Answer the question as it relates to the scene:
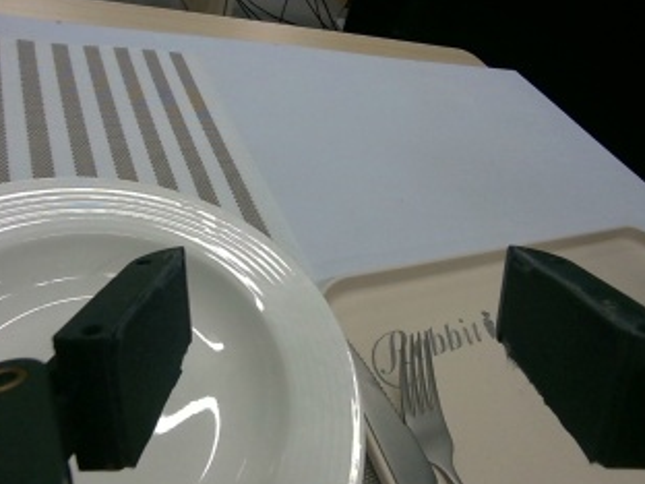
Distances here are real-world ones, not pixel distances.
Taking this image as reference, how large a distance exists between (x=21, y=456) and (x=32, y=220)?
182 millimetres

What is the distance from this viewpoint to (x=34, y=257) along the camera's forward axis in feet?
0.637

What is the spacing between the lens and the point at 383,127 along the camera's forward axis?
42.8cm

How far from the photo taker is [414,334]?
0.267 m

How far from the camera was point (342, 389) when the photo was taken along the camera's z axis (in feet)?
0.628

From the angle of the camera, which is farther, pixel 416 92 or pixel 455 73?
pixel 455 73

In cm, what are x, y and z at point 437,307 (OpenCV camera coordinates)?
(7.3, 4.1, 28.7)

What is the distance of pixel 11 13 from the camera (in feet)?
1.163

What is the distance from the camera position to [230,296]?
0.217 meters

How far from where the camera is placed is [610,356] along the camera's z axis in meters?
0.070

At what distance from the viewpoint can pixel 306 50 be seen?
485mm

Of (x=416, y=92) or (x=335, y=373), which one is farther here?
(x=416, y=92)

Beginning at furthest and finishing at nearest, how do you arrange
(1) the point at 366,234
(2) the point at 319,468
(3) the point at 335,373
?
(1) the point at 366,234
(3) the point at 335,373
(2) the point at 319,468

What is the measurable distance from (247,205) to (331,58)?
0.268 metres

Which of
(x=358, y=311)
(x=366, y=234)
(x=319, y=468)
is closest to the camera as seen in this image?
(x=319, y=468)

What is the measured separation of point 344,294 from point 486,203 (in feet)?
0.649

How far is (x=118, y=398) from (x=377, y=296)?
0.221 meters

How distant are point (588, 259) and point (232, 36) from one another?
0.401m

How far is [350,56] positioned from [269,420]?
0.436 metres

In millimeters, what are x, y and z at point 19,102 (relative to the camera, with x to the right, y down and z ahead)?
(-198, -91, 286)

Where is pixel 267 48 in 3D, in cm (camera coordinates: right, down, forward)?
(-5.6, -19.7, 45.6)

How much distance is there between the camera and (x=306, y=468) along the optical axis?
170 mm

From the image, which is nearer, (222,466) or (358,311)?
(222,466)
